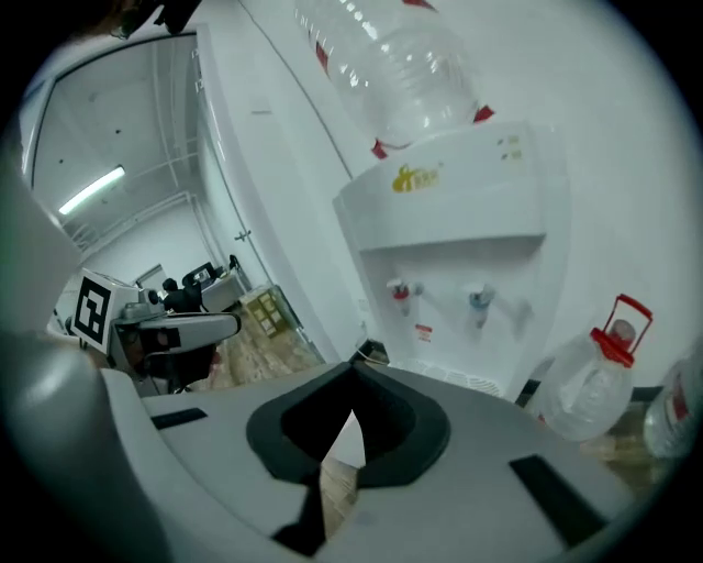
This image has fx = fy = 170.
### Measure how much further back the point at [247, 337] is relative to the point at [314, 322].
111.9 cm

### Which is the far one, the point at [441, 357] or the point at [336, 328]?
the point at [336, 328]

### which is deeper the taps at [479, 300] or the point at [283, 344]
the point at [283, 344]

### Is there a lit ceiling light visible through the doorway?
Yes, a long bright light is on beyond the doorway.

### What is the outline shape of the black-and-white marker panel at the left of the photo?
Square

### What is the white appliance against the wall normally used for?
Dispensing drinking water

